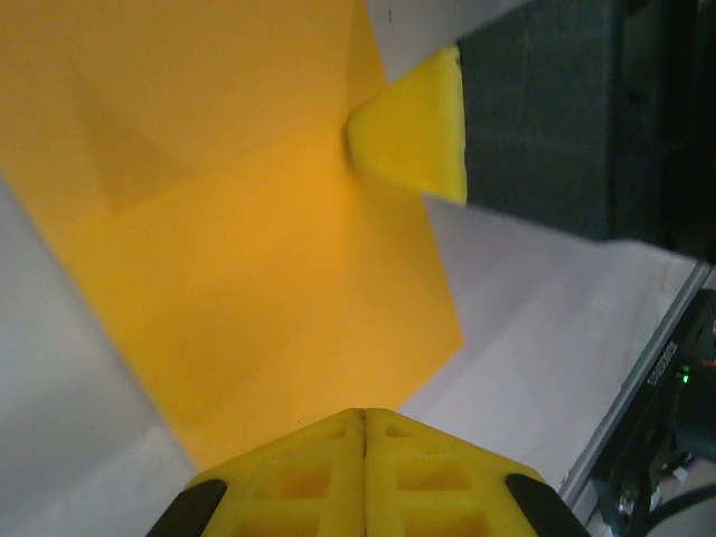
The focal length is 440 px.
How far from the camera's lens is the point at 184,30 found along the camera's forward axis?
0.096m

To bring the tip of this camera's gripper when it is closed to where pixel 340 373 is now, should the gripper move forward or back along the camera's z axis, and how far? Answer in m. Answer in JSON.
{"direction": "forward", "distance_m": 0.041}

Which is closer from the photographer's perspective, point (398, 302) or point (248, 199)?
point (248, 199)

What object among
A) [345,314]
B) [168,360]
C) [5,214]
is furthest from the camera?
[345,314]

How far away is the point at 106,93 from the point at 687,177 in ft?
0.404

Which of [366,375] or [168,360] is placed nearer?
[168,360]

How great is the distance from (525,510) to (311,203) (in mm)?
88

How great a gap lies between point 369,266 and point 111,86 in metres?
0.081

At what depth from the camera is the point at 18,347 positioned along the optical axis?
0.278 feet

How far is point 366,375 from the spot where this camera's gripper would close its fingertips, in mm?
47

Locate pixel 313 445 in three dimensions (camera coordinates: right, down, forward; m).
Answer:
(-0.007, 0.030, 0.073)

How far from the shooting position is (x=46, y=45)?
82 mm

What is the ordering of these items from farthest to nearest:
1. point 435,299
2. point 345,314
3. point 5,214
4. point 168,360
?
point 435,299, point 345,314, point 168,360, point 5,214

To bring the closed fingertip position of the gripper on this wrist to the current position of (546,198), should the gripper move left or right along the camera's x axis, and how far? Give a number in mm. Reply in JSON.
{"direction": "right", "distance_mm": 39}

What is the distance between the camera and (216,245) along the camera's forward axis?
0.348 feet

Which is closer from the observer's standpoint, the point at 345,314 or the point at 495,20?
the point at 495,20

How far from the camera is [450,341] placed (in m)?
0.165

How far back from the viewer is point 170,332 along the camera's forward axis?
102mm

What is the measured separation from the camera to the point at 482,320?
0.176 metres

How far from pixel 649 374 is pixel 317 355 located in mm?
275

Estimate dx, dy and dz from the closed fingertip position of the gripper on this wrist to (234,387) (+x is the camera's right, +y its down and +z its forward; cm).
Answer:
(-3.4, -0.4, 2.0)

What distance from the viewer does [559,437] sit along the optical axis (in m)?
0.230

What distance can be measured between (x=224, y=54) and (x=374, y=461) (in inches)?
3.66

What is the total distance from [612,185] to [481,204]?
0.088 feet

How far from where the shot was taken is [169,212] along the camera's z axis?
0.324 ft

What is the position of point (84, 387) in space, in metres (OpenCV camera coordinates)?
(-0.058, 0.025, 0.093)

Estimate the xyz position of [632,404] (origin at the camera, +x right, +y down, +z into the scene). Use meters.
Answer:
(0.179, 0.089, 0.285)
